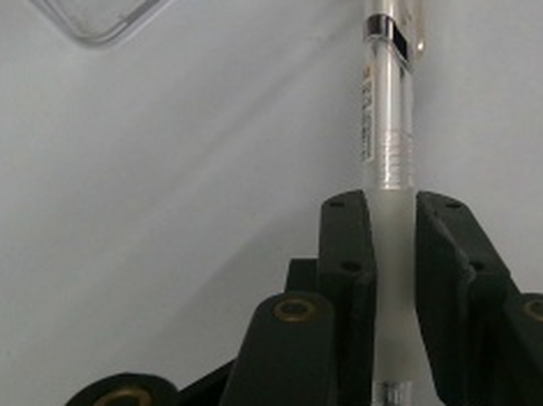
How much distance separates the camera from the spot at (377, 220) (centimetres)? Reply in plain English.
The depth of the spot at (377, 220) is 9.8 centimetres.
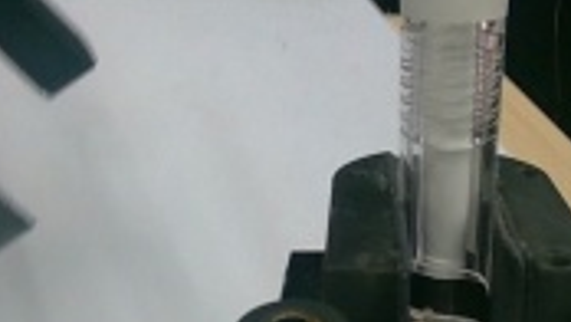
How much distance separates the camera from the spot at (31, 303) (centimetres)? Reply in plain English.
The depth of the spot at (31, 303) is 28.2 centimetres.
